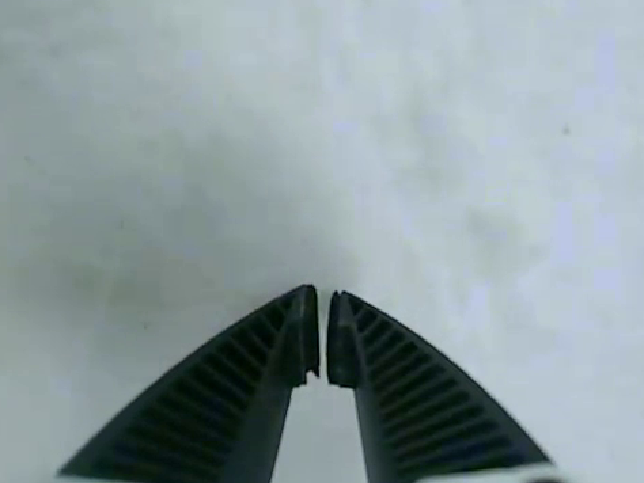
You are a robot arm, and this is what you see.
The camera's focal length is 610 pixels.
In this image, the depth of the point at (463, 42) is roughly 10.3 centimeters.
The distance from the point at (629, 130) to the point at (86, 204) is 10.2 centimeters.
From the lens, the point at (629, 130) is about 10.6 centimeters away.
The distance from the point at (344, 310) to the point at (610, 178) is 5.5 centimeters.
The point at (610, 178) appears at a camera distance of 10.9 centimeters.
The point at (463, 42) lies at a distance from the point at (637, 280) of about 5.7 centimeters.
